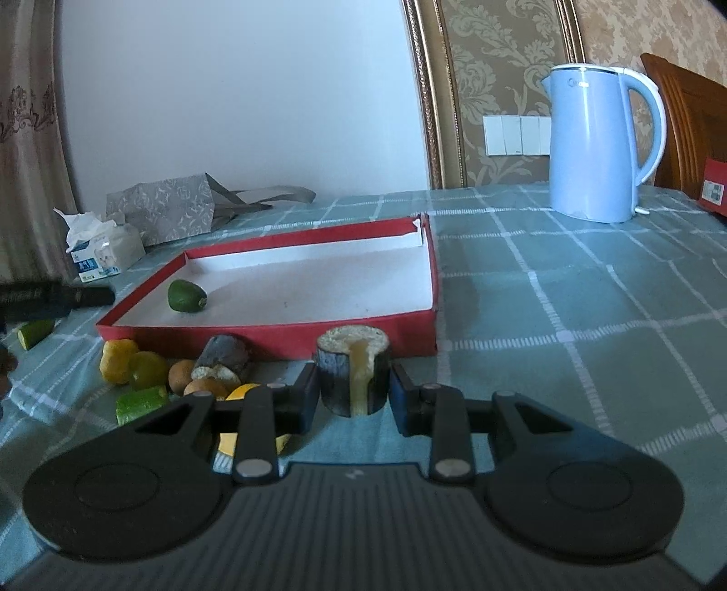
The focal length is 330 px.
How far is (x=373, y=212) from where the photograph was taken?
0.56 m

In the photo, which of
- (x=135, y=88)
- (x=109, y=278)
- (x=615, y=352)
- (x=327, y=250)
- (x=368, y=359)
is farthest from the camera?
(x=135, y=88)

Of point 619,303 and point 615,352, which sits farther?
point 619,303

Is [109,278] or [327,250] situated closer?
[327,250]

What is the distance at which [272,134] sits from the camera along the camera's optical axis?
0.81 m

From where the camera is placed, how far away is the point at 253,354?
0.24 m

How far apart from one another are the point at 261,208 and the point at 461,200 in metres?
0.43

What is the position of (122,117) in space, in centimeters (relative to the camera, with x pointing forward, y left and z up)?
(81.8, 75.9, 56.5)

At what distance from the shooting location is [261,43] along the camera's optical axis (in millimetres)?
690

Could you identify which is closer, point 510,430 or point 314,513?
point 314,513

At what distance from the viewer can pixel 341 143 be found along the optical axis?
2.610 ft

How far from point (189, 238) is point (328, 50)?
0.56 m

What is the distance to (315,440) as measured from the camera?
0.562ft

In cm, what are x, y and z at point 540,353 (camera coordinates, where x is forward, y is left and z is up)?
(19.9, -12.5, -4.3)

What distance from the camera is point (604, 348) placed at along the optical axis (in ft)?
0.61

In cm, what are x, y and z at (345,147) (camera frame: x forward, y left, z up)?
(79.8, 1.8, 35.1)

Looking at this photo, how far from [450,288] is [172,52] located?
1022mm

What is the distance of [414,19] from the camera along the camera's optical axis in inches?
21.34

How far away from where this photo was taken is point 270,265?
40.6 cm

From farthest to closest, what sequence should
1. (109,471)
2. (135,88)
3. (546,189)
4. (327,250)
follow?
(135,88) > (546,189) > (327,250) > (109,471)

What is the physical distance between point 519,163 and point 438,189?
21.9 centimetres

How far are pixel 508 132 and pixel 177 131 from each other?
0.89m

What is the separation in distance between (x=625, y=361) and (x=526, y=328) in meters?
0.08
